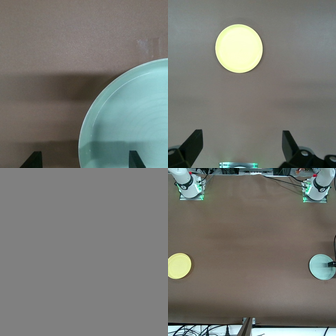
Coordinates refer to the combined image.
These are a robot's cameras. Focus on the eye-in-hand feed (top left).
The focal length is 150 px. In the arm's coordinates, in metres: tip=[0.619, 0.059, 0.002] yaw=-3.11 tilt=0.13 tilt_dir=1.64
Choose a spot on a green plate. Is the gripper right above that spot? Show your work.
Green plate: pixel (156, 122)
Going straight down, the gripper lands at: (85, 153)
Offset right in the image ≈ 0.079 m
Offset up in the image ≈ 0.031 m
Image right, in the arm's axes = (cos(yaw), sin(yaw)) = (cos(-3.11), sin(-3.11)) = (-1.000, -0.032)
Image up, in the arm's axes = (-sin(yaw), cos(yaw)) = (0.032, -1.000)
Move = offset right × image right + offset up × image up = 0.079 × (-1.000, -0.032) + 0.031 × (0.032, -1.000) = (-0.078, -0.034) m
Goal = tip + move = (0.619, 0.059) + (-0.078, -0.034) = (0.541, 0.025) m
Distance to move = √((-0.078)² + (-0.034)²) = 0.085 m
Lined up (within 0.02 m)? 0.085 ≥ 0.02, so no
